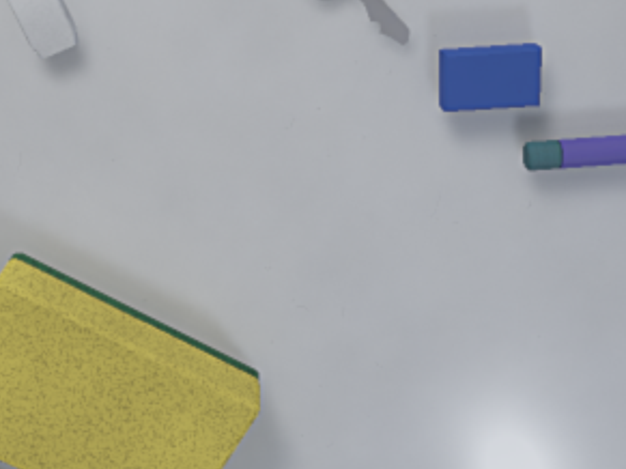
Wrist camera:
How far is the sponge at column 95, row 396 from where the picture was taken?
346 mm
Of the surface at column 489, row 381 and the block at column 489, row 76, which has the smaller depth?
the block at column 489, row 76
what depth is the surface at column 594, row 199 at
359 mm
